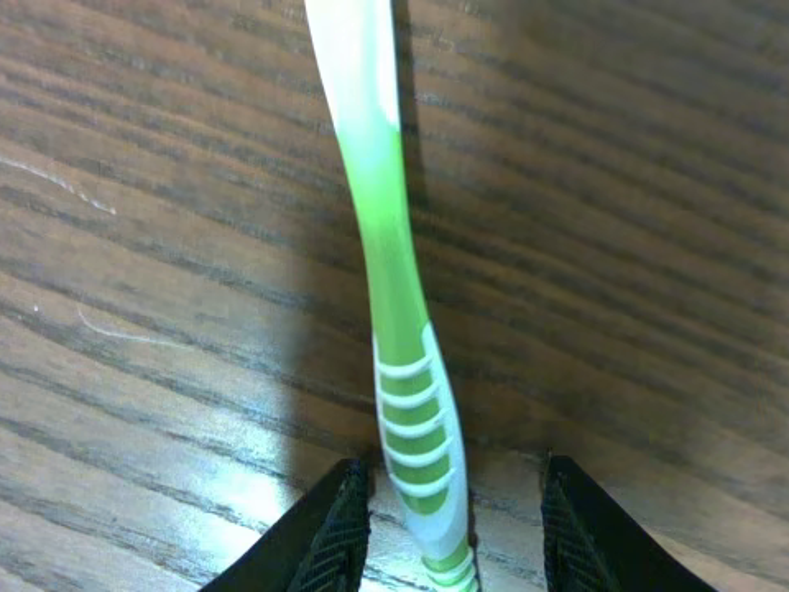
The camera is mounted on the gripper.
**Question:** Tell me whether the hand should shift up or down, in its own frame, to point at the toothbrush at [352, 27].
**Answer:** Shift up.

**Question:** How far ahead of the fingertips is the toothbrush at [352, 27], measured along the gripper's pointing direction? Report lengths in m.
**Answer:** That'd be 0.025 m.

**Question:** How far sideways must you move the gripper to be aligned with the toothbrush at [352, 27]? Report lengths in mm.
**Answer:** For the toothbrush at [352, 27]: 14 mm left.

